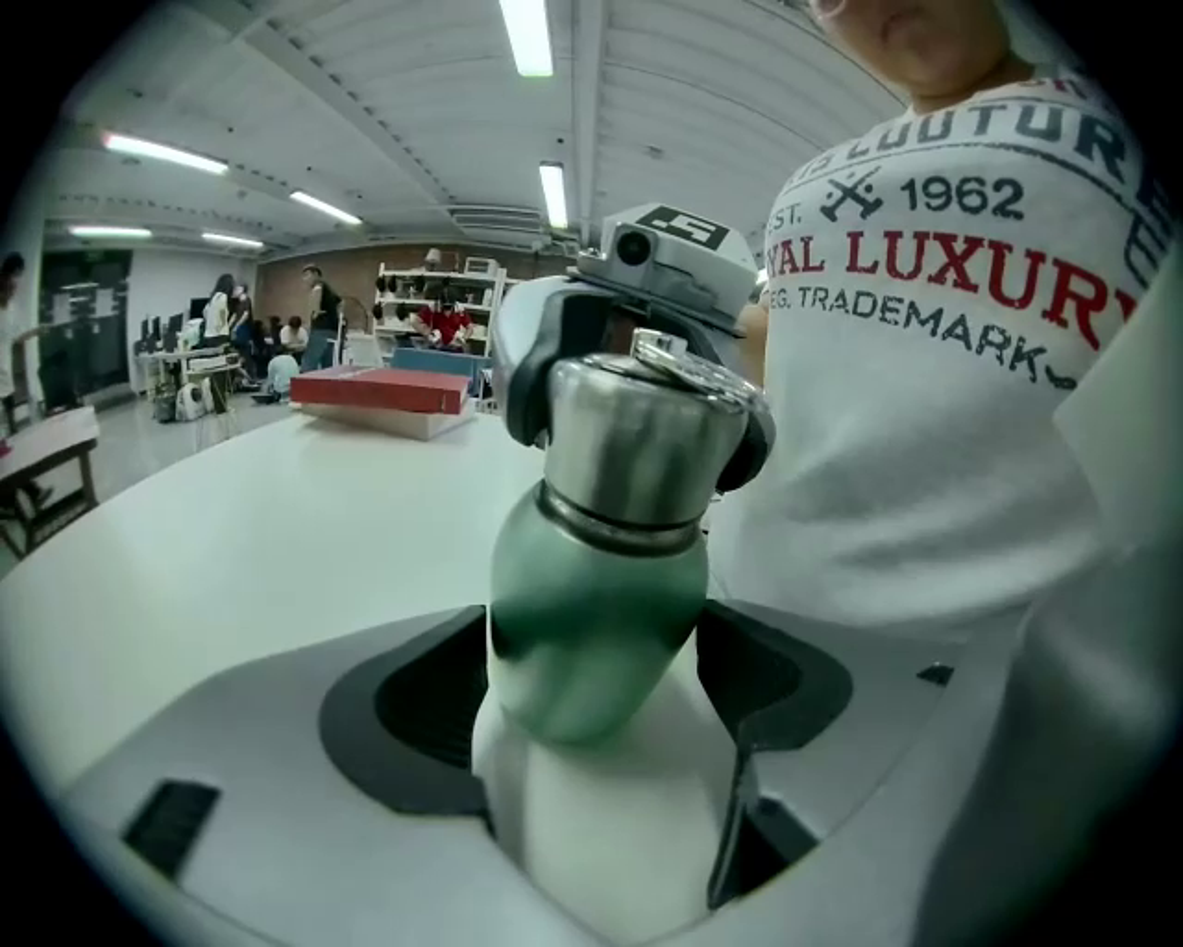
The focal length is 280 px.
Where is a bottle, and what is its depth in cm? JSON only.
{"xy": [601, 553], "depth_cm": 5.5}
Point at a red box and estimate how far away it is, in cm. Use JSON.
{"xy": [396, 389], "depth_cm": 31.0}
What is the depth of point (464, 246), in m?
3.289
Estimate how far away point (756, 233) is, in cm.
229.7
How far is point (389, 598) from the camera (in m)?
0.132
